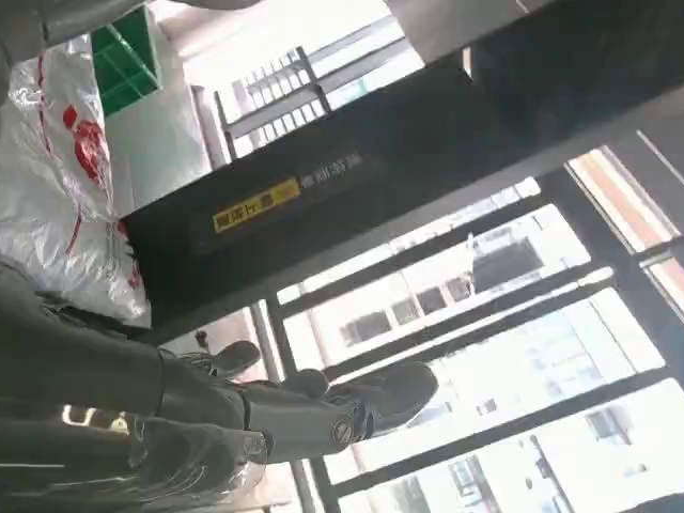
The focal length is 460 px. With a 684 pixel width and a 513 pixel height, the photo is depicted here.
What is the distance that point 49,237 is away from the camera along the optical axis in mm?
289

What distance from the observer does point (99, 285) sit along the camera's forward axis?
340 mm

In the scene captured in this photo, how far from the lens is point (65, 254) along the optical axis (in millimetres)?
303

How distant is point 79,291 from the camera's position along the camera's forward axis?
0.326 meters

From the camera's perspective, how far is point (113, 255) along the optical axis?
0.354 metres
